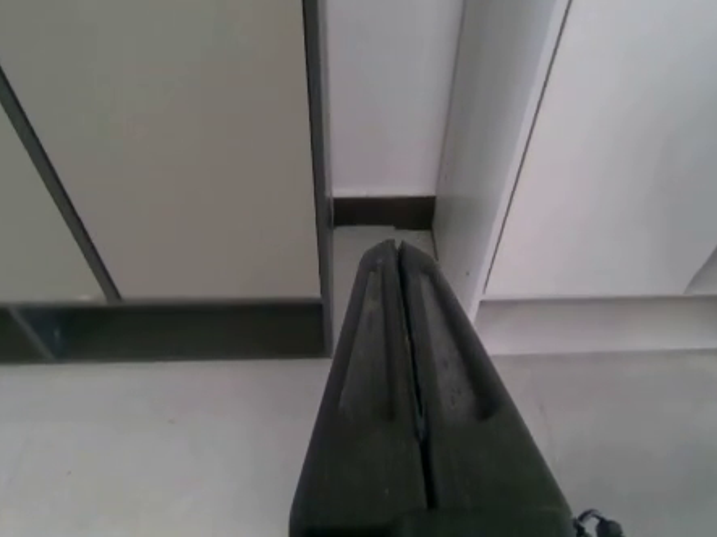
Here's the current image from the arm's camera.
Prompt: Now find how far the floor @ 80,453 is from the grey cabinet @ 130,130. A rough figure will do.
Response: distance from the grey cabinet @ 130,130 to the floor @ 80,453 is roughly 41 centimetres

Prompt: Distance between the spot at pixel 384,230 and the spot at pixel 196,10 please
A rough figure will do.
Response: Going straight from the spot at pixel 384,230 to the spot at pixel 196,10 covers 55 centimetres.

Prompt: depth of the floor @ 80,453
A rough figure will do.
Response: From where the picture was taken, the floor @ 80,453 is about 62 centimetres away.

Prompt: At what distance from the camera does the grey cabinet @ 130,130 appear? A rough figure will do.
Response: Looking through the camera, the grey cabinet @ 130,130 is about 44 centimetres away.

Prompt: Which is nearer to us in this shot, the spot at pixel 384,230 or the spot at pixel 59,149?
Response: Of the spot at pixel 384,230 and the spot at pixel 59,149, the lower depth value goes to the spot at pixel 59,149.

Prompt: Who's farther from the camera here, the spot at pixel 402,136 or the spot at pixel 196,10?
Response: For the spot at pixel 402,136 versus the spot at pixel 196,10, the deeper object is the spot at pixel 402,136.

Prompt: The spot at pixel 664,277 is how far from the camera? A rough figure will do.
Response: The distance between the lens and the spot at pixel 664,277 is 61 centimetres.

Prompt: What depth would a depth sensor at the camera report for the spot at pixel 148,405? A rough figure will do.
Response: Measured from the camera, the spot at pixel 148,405 is 67 centimetres away.

